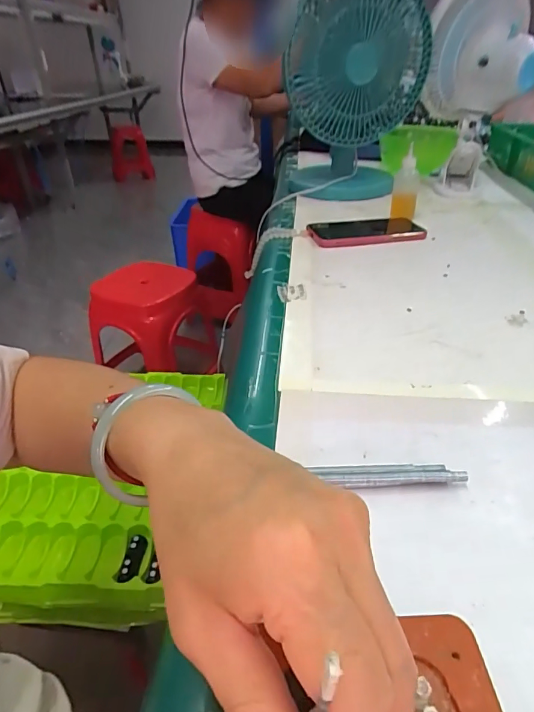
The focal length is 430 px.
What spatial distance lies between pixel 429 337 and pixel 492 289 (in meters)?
0.139

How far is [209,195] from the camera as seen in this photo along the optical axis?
5.663 ft

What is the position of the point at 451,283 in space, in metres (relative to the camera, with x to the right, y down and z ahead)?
(0.214, -0.084, 0.500)

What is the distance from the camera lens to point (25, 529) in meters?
0.552

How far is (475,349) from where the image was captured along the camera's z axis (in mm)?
381

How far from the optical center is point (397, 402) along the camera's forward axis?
32.3cm

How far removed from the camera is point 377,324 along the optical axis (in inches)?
16.58

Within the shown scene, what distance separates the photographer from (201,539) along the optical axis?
12.7 centimetres

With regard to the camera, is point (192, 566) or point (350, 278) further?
point (350, 278)

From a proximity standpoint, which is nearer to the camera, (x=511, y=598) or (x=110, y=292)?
(x=511, y=598)

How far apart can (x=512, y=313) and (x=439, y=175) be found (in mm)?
562

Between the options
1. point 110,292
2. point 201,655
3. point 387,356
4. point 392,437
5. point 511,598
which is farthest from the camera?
point 110,292

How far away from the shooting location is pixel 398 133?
3.288 ft

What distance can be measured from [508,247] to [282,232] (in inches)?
12.07

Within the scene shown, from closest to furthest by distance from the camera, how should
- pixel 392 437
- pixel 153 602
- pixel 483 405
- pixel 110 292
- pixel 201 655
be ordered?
pixel 201 655 → pixel 392 437 → pixel 483 405 → pixel 153 602 → pixel 110 292

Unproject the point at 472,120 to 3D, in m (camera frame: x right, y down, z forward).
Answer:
(0.373, -0.426, 0.787)

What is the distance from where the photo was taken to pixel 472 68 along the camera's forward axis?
812 millimetres

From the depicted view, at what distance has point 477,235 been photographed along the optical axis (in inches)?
24.40

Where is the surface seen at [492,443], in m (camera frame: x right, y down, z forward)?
(0.151, 0.058, 0.285)

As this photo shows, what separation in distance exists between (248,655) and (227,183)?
168.2cm

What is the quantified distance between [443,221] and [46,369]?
628 millimetres

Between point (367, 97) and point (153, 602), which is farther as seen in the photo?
point (367, 97)

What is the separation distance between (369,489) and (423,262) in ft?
1.262
